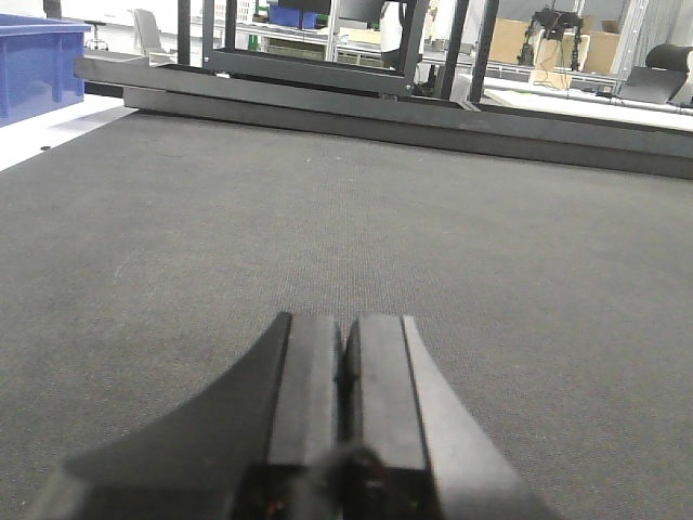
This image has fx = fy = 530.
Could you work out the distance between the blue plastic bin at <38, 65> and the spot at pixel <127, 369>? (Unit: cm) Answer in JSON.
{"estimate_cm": 85.7}
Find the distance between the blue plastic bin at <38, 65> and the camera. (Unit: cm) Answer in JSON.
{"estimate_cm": 96.9}
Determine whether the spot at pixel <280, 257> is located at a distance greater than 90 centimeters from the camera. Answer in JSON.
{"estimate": false}
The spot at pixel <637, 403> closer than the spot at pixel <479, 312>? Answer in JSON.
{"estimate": true}
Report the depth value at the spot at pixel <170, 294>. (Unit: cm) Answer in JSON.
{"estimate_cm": 41.0}
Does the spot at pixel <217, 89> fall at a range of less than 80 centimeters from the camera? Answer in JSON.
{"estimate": false}
